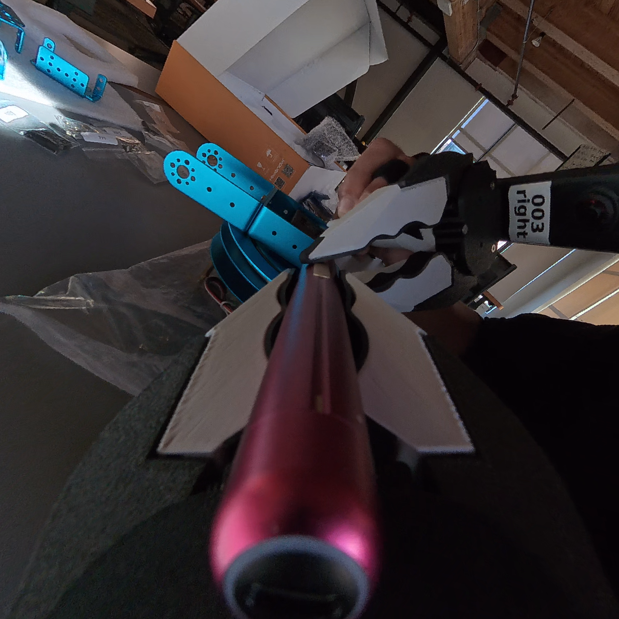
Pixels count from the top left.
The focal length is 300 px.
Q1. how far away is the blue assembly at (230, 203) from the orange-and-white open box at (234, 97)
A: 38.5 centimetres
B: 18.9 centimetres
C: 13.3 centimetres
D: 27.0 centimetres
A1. A

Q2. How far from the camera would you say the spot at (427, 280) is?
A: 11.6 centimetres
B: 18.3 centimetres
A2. B

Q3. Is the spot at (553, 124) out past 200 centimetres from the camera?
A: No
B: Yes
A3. B

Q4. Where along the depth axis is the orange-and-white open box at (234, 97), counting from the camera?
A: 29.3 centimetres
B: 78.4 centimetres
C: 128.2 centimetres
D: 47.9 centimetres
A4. D

